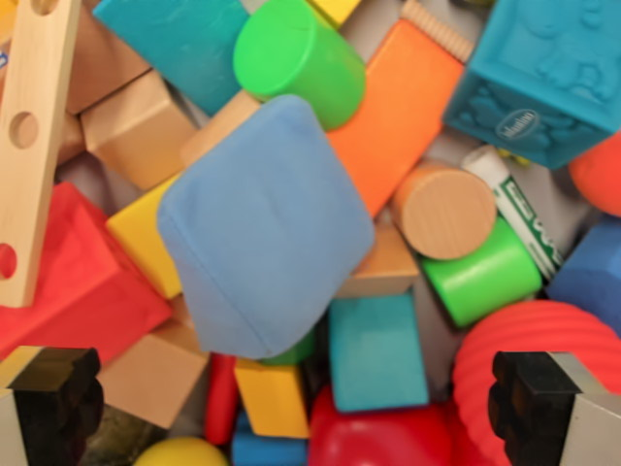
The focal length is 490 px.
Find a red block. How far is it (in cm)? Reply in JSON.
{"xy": [406, 436], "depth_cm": 23.1}
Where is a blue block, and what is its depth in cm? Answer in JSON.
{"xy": [266, 225], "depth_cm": 17.0}
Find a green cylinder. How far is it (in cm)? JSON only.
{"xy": [289, 52], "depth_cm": 19.5}
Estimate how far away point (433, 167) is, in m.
0.23
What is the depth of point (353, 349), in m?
0.24
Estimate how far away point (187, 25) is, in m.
0.20
